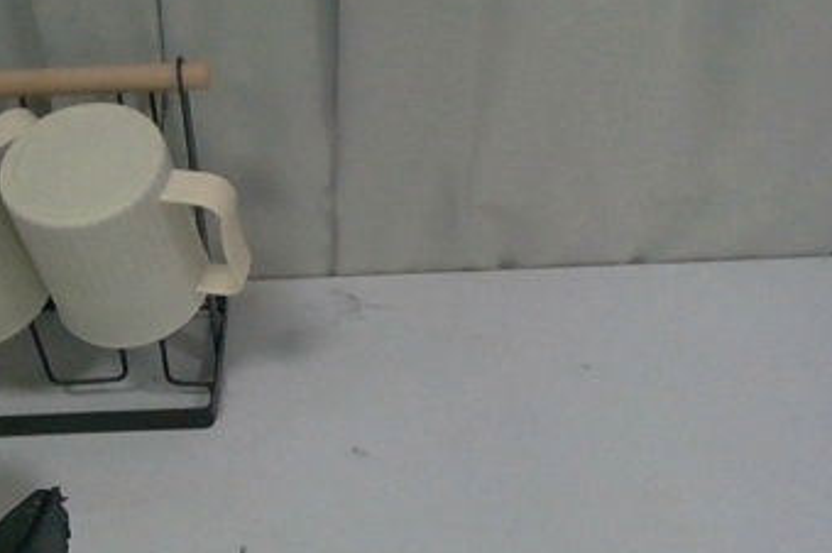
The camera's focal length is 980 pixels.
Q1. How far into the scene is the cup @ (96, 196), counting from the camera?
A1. 421 millimetres.

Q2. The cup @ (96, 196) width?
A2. 89 millimetres.

